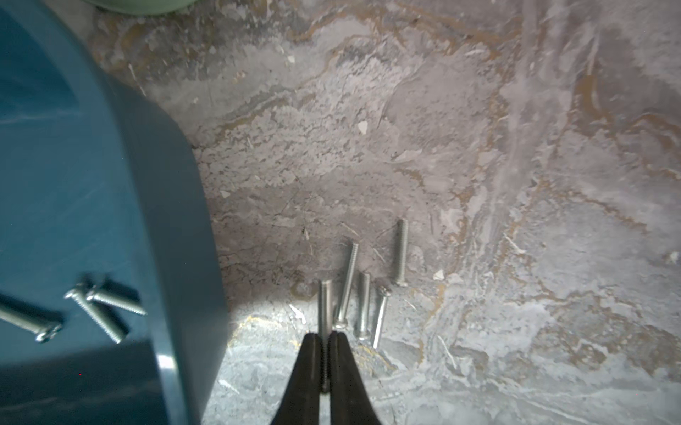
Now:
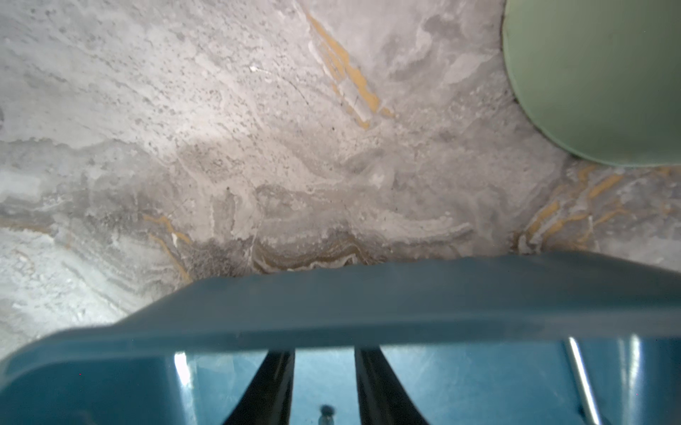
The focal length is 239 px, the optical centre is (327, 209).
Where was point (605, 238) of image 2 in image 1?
[145, 90]
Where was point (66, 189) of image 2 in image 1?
out of view
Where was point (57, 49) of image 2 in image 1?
out of view
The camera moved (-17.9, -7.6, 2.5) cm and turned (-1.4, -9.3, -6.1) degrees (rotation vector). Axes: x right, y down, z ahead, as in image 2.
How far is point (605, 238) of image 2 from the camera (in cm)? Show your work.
In image 1: (145, 90)
Lens distortion: small, but non-square pixels can throw off triangulation
Depth by eye ≈ 10.0 cm
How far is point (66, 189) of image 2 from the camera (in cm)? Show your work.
In image 1: out of view, so can't triangulate
Depth by eye ≈ 12.9 cm
